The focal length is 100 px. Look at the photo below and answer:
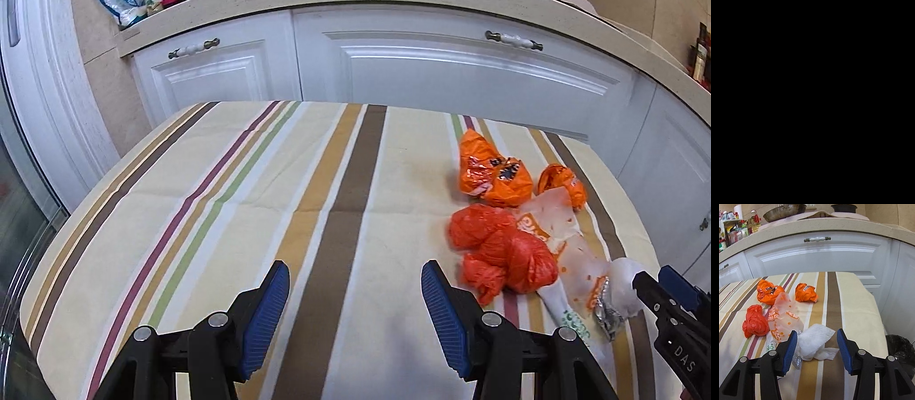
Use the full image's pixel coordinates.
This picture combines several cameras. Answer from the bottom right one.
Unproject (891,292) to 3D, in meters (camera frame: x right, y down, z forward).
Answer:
(0.459, -0.063, 0.514)

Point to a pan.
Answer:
[785, 210]

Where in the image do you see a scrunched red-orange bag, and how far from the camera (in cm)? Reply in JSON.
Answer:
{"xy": [755, 322], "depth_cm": 15.5}

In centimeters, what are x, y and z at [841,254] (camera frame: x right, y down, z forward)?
(12.3, -23.9, 46.6)

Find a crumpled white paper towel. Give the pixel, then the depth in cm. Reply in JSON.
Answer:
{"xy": [815, 342], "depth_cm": 12.1}

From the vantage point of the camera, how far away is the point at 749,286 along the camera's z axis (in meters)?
0.372

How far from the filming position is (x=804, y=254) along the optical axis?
0.462 m

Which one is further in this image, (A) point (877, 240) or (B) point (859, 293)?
(A) point (877, 240)

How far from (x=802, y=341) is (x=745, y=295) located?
12.55 inches

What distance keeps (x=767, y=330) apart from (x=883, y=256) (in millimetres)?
633

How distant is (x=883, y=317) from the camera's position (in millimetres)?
632

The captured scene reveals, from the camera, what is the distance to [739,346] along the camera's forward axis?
0.155 metres

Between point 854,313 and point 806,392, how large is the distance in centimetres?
16.8

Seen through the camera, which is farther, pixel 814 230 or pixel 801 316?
pixel 814 230

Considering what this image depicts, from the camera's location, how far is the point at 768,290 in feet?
0.774

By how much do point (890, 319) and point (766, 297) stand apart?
2.254 ft

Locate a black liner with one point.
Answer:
[901, 350]

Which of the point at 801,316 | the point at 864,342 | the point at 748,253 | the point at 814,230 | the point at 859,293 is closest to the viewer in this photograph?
the point at 864,342

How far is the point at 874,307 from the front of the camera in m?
0.217

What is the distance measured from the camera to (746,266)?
0.461m

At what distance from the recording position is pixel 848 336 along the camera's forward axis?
0.162m
